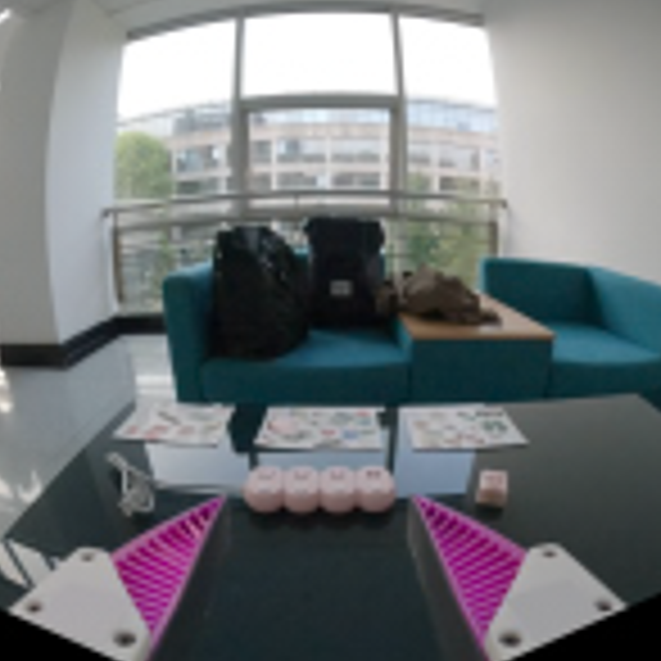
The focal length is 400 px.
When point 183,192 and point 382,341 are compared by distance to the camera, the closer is point 382,341.
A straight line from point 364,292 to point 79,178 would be 254 centimeters long.
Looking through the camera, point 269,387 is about 110 centimeters away.
